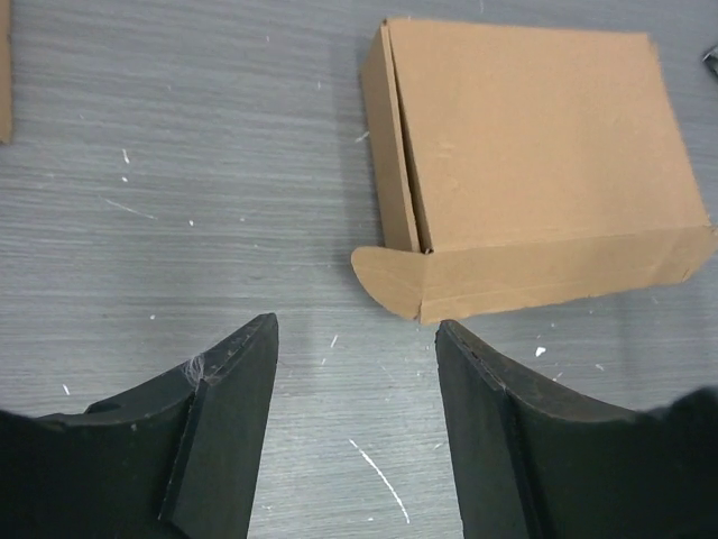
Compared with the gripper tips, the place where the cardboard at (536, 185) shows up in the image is higher.
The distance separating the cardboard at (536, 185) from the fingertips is 237 mm.
